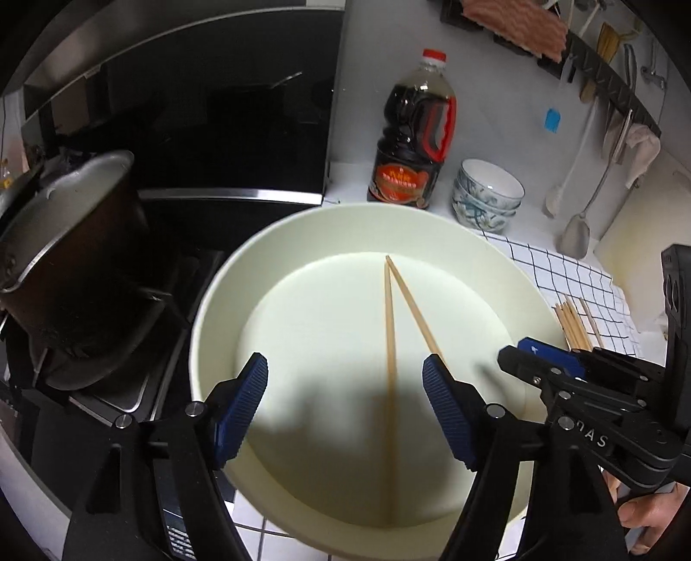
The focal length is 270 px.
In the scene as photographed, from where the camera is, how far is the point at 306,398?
179 mm

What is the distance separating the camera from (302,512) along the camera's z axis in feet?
0.369

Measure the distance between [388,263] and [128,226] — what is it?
0.819ft

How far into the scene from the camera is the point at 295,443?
15.6cm

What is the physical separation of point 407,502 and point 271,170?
1.402ft

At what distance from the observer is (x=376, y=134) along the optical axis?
38.9 cm

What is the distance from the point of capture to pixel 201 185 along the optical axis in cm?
37.9

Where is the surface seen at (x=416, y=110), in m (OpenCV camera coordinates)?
(0.089, -0.224, 0.270)

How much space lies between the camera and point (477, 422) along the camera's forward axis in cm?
6.7

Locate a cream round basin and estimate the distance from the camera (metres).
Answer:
(216,302), 0.164 metres

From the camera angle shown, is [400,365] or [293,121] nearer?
[400,365]

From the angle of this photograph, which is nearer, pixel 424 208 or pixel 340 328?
pixel 340 328

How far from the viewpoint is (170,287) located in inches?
7.32

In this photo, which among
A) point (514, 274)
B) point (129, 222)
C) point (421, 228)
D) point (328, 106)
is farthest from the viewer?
point (328, 106)

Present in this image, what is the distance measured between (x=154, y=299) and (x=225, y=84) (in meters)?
0.297

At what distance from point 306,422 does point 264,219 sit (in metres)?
0.283

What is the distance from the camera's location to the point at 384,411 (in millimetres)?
180

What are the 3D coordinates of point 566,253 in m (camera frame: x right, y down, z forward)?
(0.453, -0.073, 0.400)
